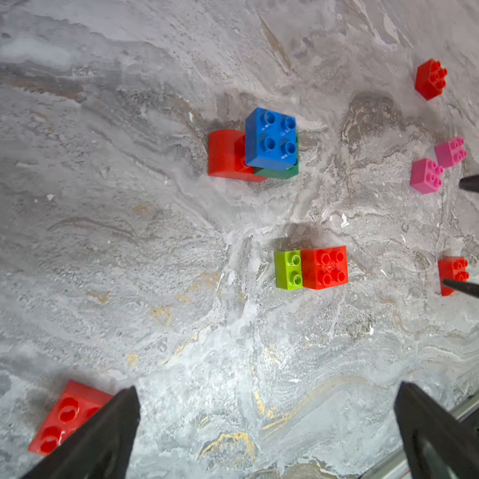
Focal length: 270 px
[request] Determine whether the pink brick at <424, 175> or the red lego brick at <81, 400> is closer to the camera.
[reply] The red lego brick sits closer.
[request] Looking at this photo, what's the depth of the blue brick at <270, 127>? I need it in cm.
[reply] It's 17.9 cm away.
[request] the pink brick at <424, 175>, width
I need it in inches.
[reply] Maybe 1.4 in.
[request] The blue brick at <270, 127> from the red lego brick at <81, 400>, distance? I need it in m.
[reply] Roughly 0.196 m in a straight line.
